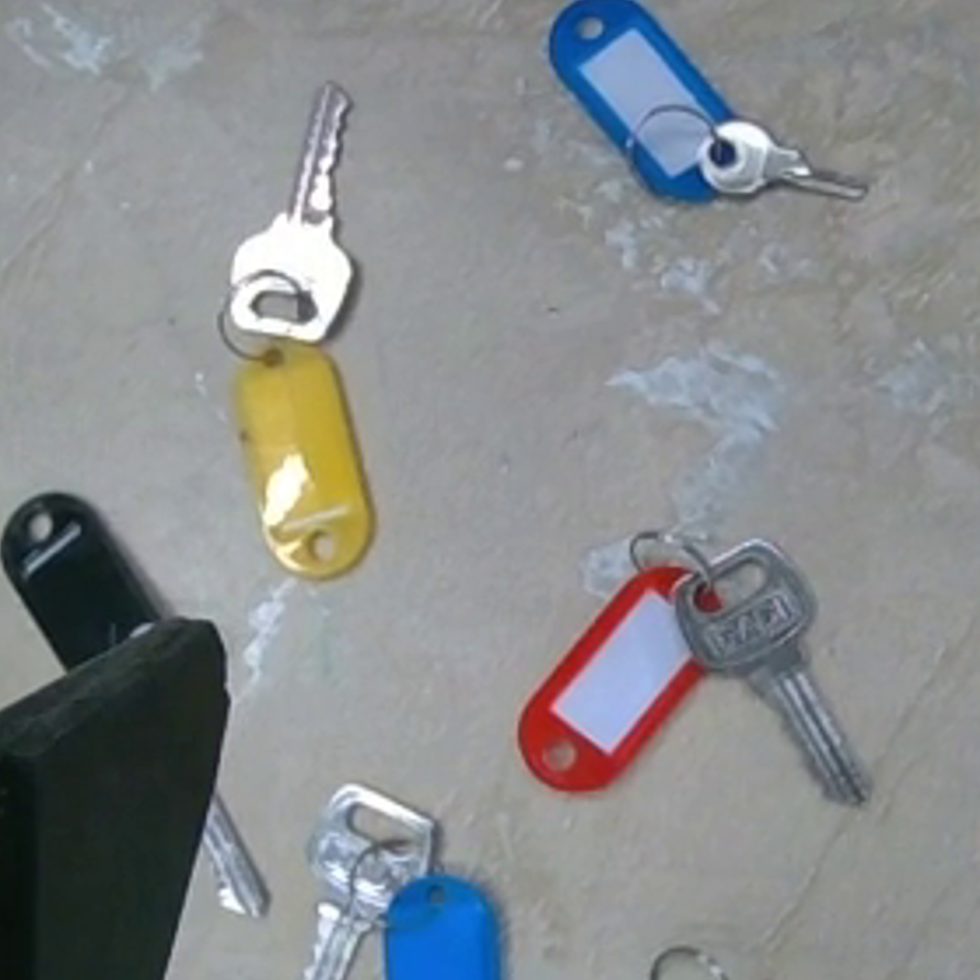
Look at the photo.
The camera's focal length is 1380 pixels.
[request] Which sideways nudge to the red-tagged key located at [624, 677] is the risky one with the blue-tag key located at [446, 946] nearby, left or right from the camera's view?
[reply] Left
[request] Which is nearer to bumping into the top border of the picture: the red-tagged key located at [624, 677] or the yellow-tag key located at [288, 411]?
[reply] The yellow-tag key
[request] If the blue-tag key located at [446, 946] were shoved straight toward the red-tagged key located at [624, 677], which way would it slide in the camera's view, right or left?
[reply] Right
[request] If the left and right halves of the photo were swapped, would the yellow-tag key located at [288, 411] end up in the left half?
[reply] No
